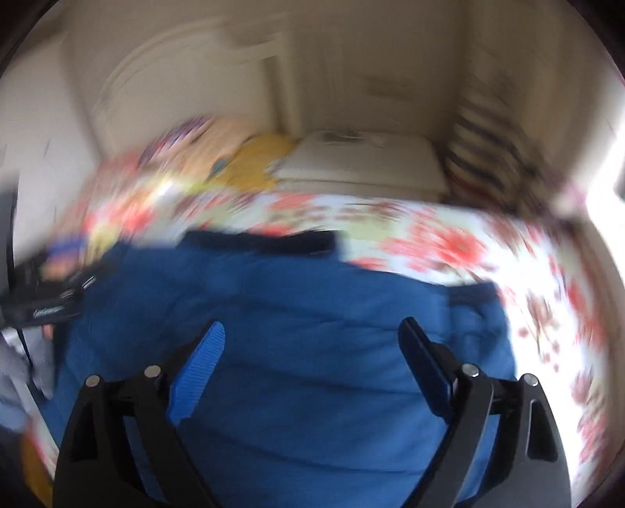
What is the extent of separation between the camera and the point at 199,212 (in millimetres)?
363

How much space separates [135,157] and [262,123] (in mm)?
762

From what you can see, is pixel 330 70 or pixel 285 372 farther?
pixel 330 70

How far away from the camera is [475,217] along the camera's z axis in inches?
11.44

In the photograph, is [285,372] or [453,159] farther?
[453,159]

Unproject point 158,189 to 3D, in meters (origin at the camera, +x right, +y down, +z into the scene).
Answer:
(-0.320, -0.139, 0.416)

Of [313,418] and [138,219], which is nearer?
[313,418]

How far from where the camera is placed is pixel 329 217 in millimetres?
316

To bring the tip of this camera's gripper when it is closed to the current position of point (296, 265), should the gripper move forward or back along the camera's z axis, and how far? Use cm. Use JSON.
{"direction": "forward", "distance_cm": 5.1}

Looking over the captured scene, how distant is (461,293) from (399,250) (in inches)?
4.46

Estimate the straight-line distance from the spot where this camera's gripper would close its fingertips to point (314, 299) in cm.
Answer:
3.2

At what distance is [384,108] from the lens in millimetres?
802

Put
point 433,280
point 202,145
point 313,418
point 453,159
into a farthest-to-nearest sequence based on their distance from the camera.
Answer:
point 202,145
point 453,159
point 433,280
point 313,418

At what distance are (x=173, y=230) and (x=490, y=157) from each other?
2.593ft

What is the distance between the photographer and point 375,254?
10.49 inches

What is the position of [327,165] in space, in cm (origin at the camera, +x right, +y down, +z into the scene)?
(4.9, -28.6, 71.8)

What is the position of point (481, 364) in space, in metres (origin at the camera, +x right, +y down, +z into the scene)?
(0.123, 0.078, 0.130)

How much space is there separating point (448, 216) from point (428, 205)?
3.4cm

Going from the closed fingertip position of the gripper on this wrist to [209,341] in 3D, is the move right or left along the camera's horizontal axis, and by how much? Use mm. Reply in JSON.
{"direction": "left", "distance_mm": 45}

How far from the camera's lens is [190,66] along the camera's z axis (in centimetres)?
76.6

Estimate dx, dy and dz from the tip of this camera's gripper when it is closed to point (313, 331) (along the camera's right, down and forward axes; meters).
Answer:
(0.000, 0.011, 0.018)

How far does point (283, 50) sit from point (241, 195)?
0.764 metres

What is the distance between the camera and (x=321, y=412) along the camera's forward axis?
0.393 feet

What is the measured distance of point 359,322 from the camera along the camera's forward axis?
0.150m

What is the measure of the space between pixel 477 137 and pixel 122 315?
0.843 metres

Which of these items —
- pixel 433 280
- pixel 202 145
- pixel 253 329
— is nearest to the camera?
pixel 253 329

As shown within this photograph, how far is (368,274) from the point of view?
0.558 ft
